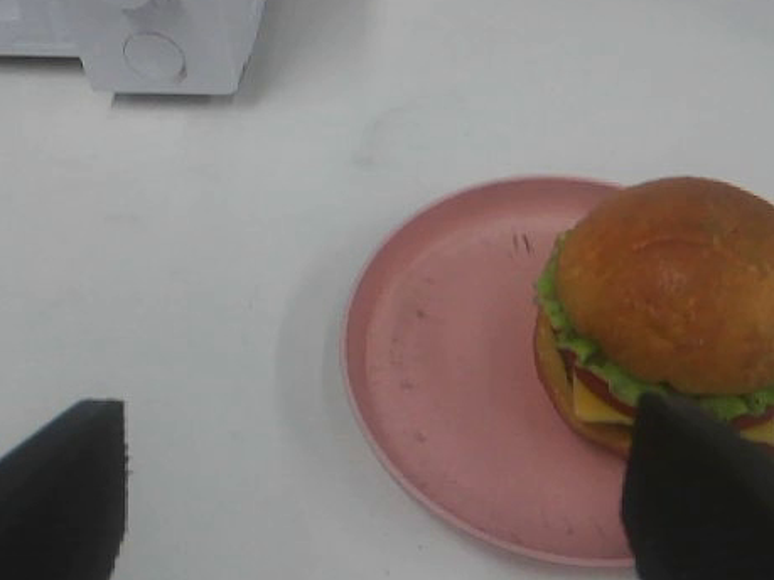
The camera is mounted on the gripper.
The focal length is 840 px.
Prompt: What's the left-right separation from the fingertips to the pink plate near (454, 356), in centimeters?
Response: 4.3 centimeters to the right

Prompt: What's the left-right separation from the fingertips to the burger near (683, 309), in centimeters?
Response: 11.7 centimeters to the right

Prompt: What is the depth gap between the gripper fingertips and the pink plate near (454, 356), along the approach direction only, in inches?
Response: Approximately 10.1 inches

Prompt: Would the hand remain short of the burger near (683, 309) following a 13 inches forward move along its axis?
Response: No

